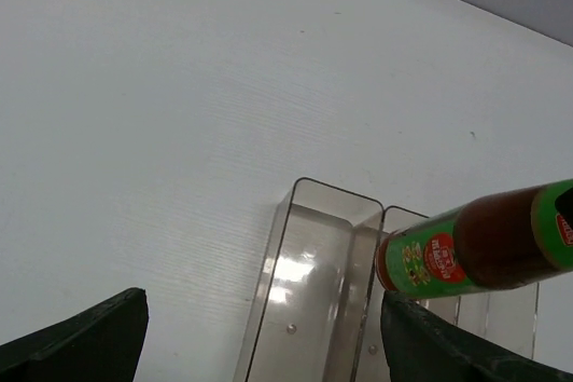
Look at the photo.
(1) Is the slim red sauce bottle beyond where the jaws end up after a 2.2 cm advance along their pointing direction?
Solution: Yes
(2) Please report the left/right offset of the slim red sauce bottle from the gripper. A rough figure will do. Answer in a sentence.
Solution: The horizontal offset in the image from the tool tip to the slim red sauce bottle is 11 cm to the right.
